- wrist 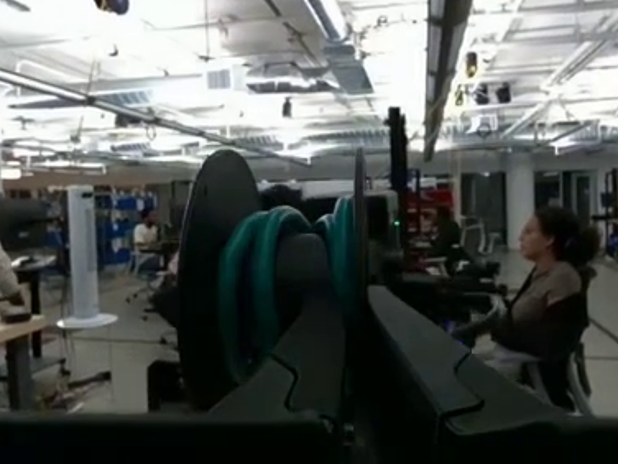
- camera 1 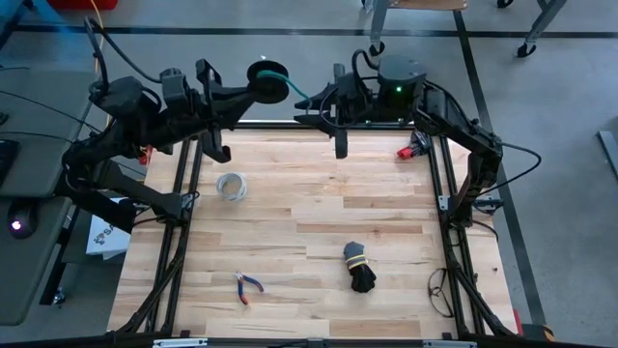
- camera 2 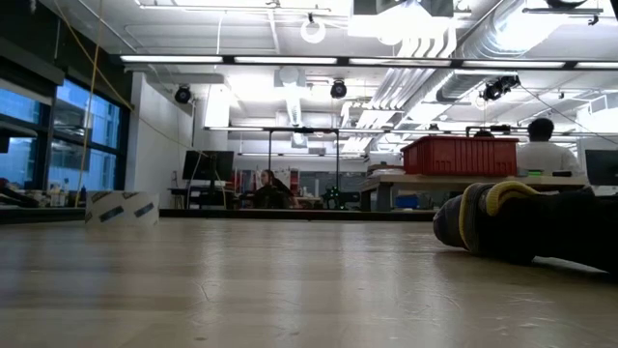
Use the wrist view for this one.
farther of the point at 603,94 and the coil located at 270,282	the point at 603,94
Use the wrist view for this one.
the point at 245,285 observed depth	0.4 ft
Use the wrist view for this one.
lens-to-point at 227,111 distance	18.8 ft
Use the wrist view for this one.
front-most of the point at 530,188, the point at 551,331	the point at 551,331
